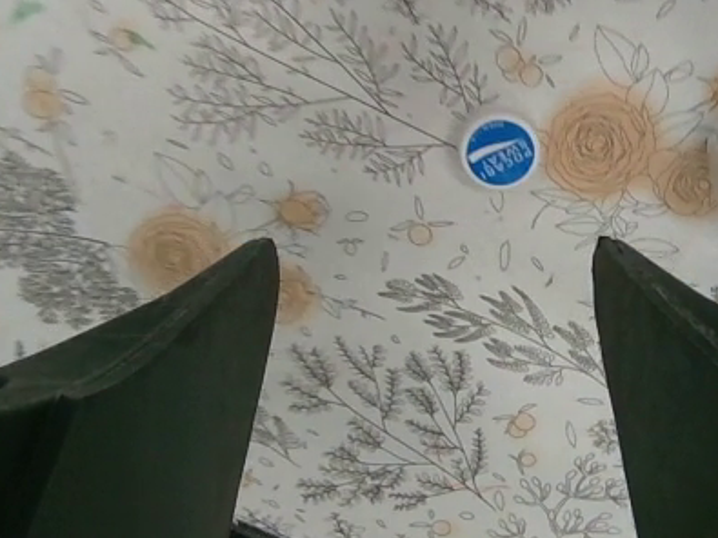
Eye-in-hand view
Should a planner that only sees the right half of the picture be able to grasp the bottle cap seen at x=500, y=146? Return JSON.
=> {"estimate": "yes"}
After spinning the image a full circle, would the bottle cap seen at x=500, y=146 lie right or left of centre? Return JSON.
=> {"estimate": "right"}
